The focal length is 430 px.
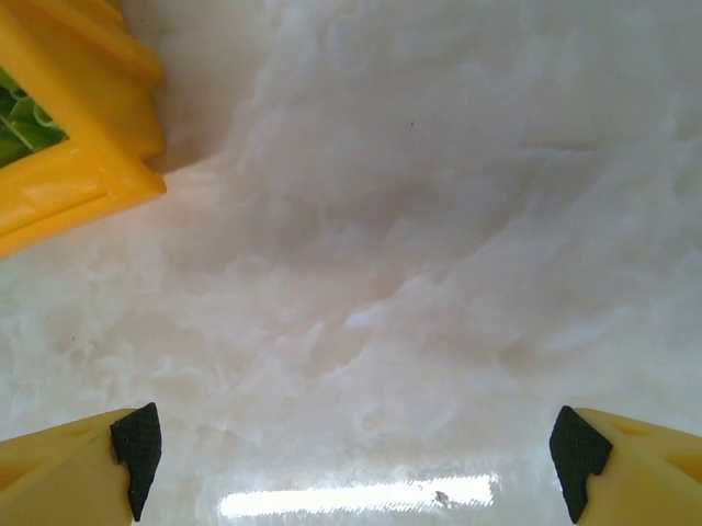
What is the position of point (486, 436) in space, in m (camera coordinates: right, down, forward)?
(0.047, 0.059, 0.148)

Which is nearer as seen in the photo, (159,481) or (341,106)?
(341,106)

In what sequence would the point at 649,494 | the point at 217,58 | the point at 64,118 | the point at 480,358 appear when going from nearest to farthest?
the point at 649,494, the point at 64,118, the point at 480,358, the point at 217,58

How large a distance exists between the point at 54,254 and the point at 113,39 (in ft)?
0.340

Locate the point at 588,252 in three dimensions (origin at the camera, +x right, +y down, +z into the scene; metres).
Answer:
(0.077, -0.005, 0.138)

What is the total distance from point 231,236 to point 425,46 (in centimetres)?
10.0

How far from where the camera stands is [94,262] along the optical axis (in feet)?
0.618

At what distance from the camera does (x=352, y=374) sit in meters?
0.160

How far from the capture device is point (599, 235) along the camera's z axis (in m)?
0.137

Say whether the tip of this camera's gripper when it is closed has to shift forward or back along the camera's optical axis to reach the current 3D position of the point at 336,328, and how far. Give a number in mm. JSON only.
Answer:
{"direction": "forward", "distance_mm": 68}

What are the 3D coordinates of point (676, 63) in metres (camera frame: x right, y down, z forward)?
(0.099, -0.062, 0.130)

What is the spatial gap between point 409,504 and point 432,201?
11.0cm

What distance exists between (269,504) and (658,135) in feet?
0.625

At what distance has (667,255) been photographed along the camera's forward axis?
0.435 ft

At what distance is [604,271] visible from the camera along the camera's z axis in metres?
0.137

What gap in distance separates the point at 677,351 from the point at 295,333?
127mm

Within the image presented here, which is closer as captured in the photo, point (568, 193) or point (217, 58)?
point (568, 193)

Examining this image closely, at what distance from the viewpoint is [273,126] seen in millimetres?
164

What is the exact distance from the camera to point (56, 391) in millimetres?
197

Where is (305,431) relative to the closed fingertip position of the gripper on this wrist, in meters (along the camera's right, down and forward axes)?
(-0.018, 0.028, 0.073)

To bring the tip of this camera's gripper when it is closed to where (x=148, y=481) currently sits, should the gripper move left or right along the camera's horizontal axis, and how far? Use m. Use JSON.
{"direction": "left", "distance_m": 0.044}

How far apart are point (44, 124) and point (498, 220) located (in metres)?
0.170

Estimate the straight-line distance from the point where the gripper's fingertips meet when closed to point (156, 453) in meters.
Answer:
0.044

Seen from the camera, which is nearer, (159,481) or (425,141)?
(425,141)

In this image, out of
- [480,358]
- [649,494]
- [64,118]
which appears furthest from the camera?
[480,358]

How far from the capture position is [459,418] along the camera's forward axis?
0.151 meters

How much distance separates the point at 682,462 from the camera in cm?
6.9
